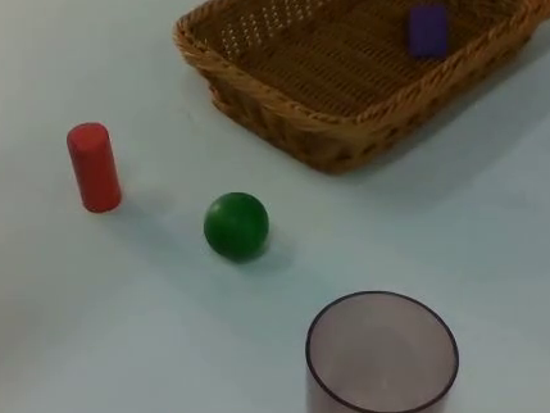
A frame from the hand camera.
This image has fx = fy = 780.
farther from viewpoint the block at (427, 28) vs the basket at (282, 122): The block.
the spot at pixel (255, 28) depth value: 67.8 centimeters.
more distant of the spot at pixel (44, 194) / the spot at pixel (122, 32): The spot at pixel (122, 32).
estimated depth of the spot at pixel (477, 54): 59.9 centimeters.
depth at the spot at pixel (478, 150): 60.6 centimeters.
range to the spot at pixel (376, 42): 70.3 centimeters.
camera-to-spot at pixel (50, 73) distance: 69.0 centimeters.
